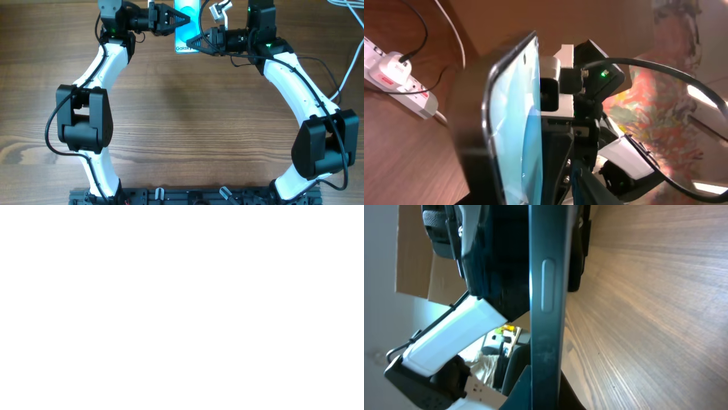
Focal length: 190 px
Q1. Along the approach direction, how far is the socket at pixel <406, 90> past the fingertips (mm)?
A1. 275 mm

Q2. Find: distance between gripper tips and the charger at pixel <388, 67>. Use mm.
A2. 367 mm

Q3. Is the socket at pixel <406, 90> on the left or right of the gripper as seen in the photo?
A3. left

